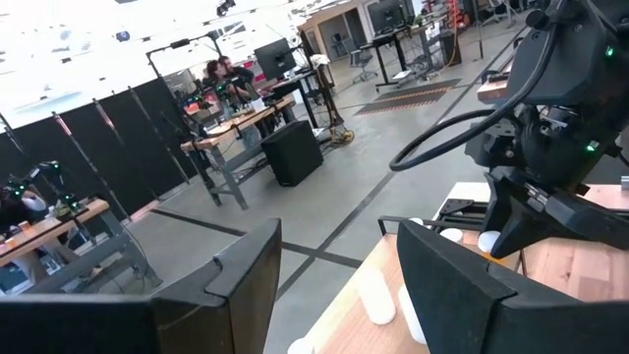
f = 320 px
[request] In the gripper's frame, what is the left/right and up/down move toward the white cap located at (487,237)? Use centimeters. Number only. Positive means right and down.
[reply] (18.2, 12.7)
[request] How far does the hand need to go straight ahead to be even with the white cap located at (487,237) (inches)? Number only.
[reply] 8.5
